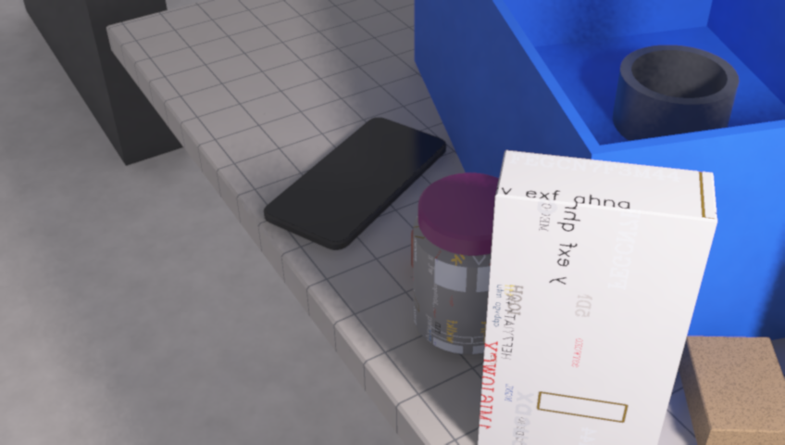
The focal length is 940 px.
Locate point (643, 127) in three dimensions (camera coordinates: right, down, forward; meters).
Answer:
(0.202, -0.076, 0.753)

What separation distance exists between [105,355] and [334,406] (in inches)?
15.78

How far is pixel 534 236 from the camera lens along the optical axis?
434 mm

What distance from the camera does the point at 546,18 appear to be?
2.877 ft

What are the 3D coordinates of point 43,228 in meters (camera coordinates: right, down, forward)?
(-0.673, 0.012, 1.803)

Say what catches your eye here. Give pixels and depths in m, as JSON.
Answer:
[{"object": "jar", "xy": [454, 260], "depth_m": 0.545}, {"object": "phone", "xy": [355, 183], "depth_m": 0.724}]

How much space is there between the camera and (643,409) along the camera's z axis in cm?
49.2

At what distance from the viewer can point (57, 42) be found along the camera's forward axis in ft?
7.179

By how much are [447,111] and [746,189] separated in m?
0.313

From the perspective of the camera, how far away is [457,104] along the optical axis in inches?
29.07

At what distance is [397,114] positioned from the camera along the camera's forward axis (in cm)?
81.3

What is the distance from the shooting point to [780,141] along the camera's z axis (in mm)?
495

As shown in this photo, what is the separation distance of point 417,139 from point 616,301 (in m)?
0.348

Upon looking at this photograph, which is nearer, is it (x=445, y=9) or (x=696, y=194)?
(x=696, y=194)

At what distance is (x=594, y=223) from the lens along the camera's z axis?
16.61 inches

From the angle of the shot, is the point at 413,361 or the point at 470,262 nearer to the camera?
the point at 470,262

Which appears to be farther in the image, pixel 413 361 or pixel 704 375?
pixel 413 361

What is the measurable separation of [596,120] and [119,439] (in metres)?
0.949
